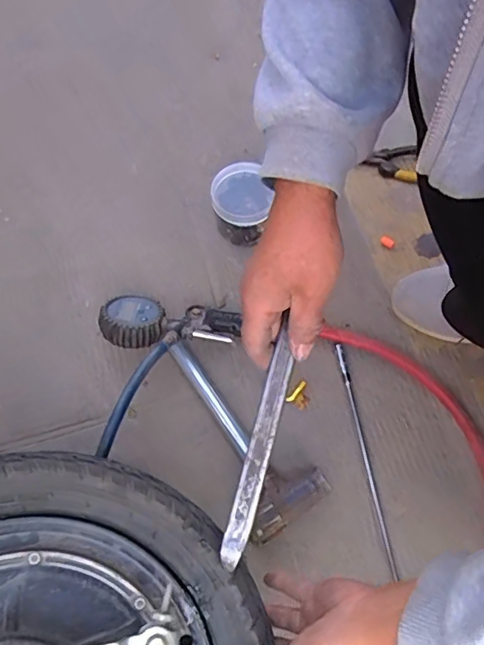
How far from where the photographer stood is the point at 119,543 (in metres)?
0.381

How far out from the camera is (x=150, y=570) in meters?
0.380

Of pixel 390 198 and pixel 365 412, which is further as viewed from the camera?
pixel 390 198

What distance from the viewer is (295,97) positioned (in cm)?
32.7

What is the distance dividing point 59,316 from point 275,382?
0.372 metres

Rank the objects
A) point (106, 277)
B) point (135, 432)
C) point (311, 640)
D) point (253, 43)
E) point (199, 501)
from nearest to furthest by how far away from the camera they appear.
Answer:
point (311, 640)
point (199, 501)
point (135, 432)
point (106, 277)
point (253, 43)

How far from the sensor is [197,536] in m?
0.381

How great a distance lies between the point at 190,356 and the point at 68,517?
26.4 centimetres

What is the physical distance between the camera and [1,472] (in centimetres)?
37.5

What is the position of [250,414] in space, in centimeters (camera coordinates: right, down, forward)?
(1.1, 10.9, 60.6)

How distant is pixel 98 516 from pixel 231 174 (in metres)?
0.450

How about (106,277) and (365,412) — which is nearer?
(365,412)

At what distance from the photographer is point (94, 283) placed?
0.662 metres

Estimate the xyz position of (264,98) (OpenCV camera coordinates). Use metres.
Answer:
(0.016, -0.150, 0.356)

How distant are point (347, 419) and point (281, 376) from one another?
0.226 meters

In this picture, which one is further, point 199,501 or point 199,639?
point 199,501

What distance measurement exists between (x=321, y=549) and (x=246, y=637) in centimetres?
18.0

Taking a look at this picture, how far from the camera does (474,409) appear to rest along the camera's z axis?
1.908 ft

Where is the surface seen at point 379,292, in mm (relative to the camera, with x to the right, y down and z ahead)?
(170, -36, 634)

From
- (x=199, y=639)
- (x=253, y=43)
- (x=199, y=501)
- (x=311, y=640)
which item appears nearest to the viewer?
(x=311, y=640)

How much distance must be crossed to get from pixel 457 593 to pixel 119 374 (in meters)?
0.451

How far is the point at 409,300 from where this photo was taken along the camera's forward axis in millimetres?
619

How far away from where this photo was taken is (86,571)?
14.23 inches
